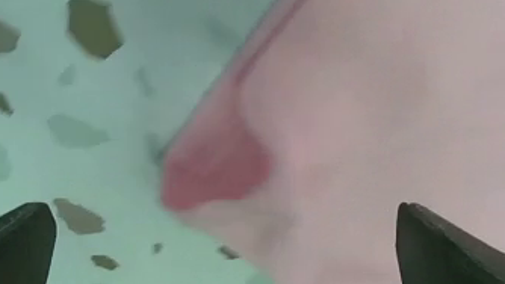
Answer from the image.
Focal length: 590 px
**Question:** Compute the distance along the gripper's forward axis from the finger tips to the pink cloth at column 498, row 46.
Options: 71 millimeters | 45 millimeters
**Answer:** 71 millimeters

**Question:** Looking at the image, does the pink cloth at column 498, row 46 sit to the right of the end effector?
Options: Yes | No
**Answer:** Yes

